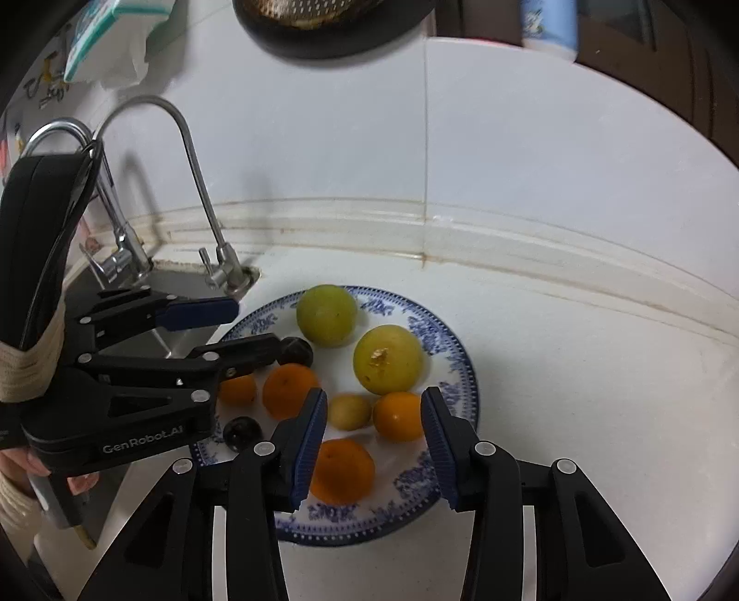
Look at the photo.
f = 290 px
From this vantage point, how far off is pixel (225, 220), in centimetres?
36.8
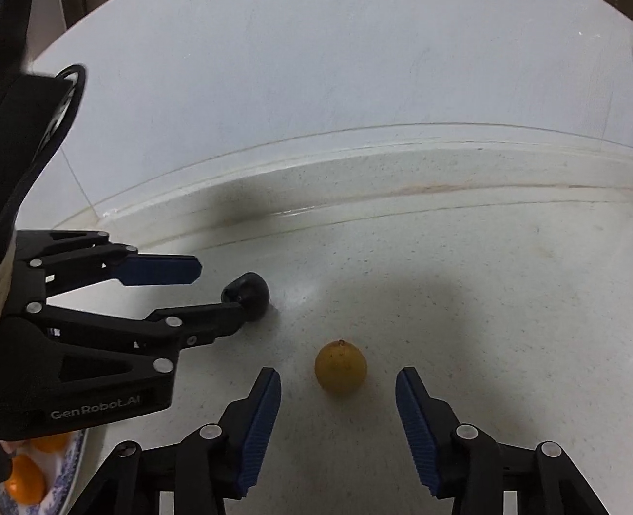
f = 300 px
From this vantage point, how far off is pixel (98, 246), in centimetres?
13.4
